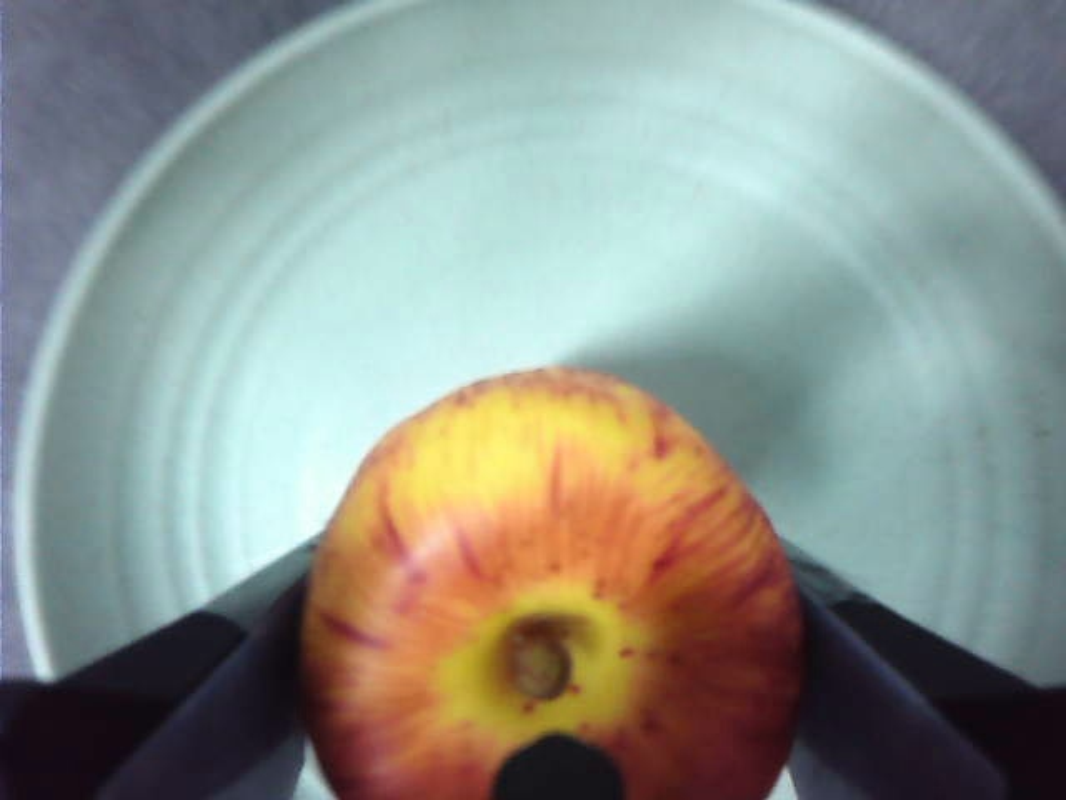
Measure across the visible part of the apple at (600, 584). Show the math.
True size ≈ 6.0 cm
Opposite edges: (310, 584), (792, 584)
Size in the image = 792 - 310 = 482 px
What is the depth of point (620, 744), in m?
0.085
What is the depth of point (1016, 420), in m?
0.141
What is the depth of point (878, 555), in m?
0.145
